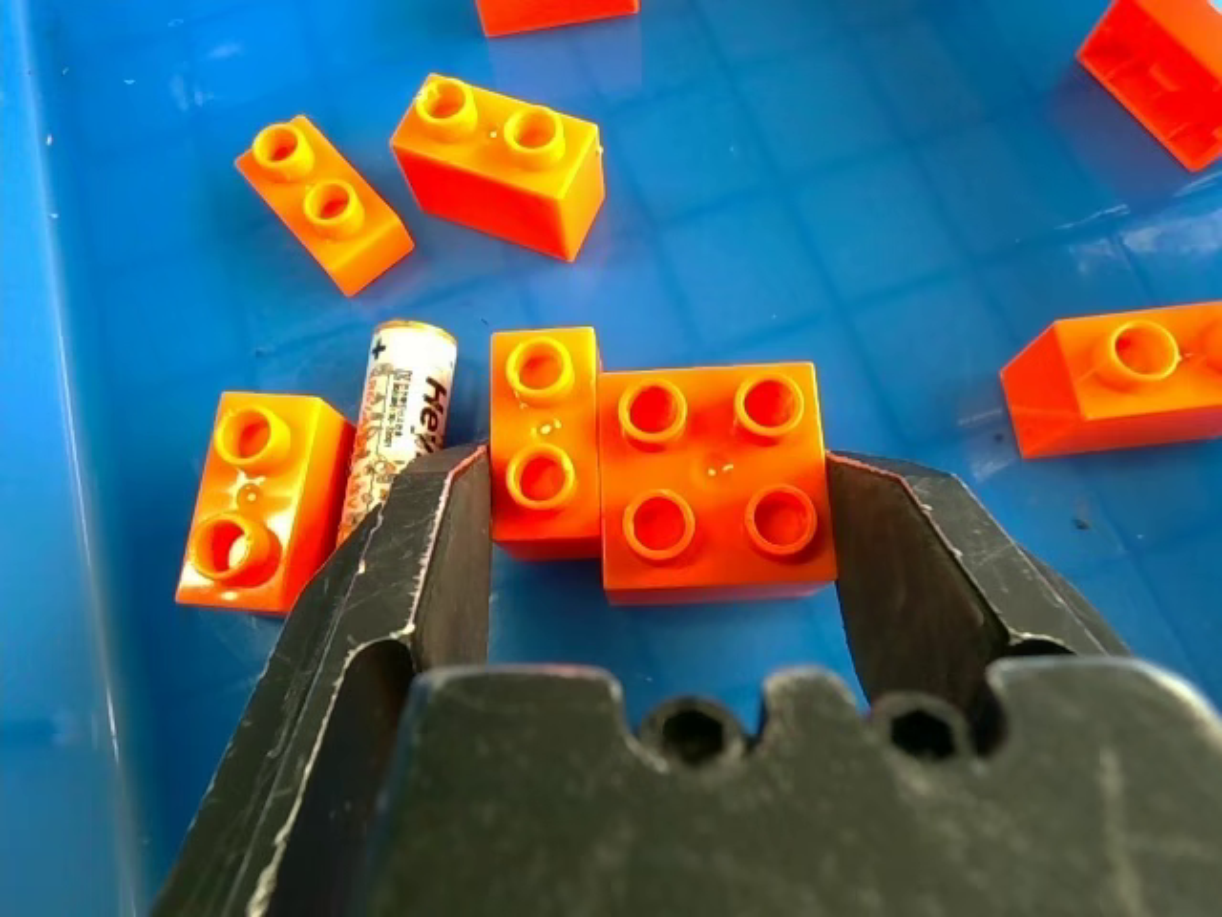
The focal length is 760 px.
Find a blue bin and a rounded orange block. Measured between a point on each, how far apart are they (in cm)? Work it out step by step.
Blue bin: at (875, 190), depth ≈ 13.3 cm
Rounded orange block: at (264, 524), depth ≈ 10.3 cm
Gap in the image plane ≈ 11.0 cm
Depth gap = 13.3 - 10.3 = 3.0 cm
Distance = √(gap in the image plane² + depth gap²) = √(11.0² + 3.0²) = 11.4 cm
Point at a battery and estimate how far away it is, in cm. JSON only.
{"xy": [409, 377], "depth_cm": 11.4}
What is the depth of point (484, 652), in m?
0.104
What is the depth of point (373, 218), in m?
0.127
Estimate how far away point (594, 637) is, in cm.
11.3
